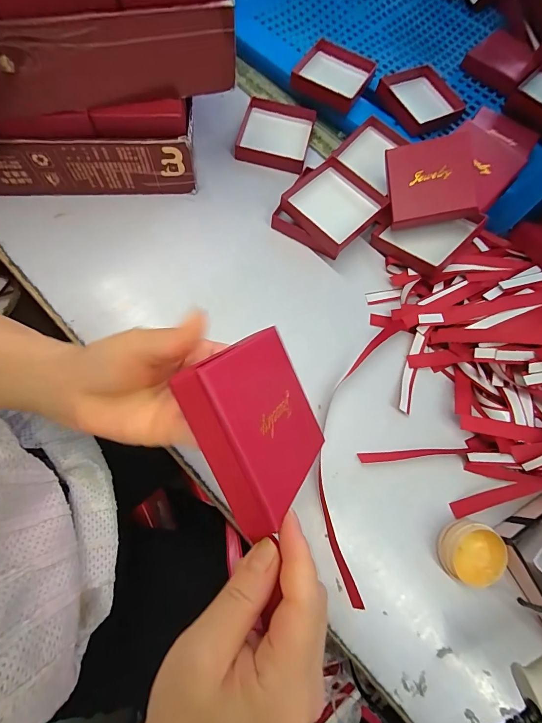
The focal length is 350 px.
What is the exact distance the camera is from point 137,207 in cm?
43.1

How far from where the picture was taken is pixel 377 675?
0.292 m

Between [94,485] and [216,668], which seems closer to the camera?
[216,668]

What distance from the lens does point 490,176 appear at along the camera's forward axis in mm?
396

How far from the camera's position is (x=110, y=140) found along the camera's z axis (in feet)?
1.184

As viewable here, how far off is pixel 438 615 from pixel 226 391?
31.3cm

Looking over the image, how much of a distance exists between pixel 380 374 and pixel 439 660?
25.9 cm

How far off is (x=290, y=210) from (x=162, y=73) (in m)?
0.175

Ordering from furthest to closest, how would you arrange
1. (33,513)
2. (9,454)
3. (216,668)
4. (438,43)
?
(438,43) → (33,513) → (9,454) → (216,668)

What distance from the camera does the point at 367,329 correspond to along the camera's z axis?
396mm

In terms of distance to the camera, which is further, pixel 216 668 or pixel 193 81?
pixel 193 81

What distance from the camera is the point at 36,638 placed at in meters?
0.216

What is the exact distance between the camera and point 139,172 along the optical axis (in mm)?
398

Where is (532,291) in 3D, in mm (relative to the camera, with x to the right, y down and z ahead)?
(277, -74, 360)

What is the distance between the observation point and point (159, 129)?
36.0 cm

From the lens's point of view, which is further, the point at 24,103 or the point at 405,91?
the point at 405,91

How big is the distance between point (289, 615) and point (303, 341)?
0.287 metres

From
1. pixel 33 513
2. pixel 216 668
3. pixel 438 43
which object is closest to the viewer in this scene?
pixel 216 668

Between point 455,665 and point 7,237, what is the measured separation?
0.620m

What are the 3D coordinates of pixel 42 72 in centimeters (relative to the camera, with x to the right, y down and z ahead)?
(-19.6, -24.9, 30.2)

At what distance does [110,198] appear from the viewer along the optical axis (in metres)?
0.431

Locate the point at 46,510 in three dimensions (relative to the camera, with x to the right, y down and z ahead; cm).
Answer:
(-17.8, 11.8, 27.8)

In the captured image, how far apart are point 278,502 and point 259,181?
1.362ft
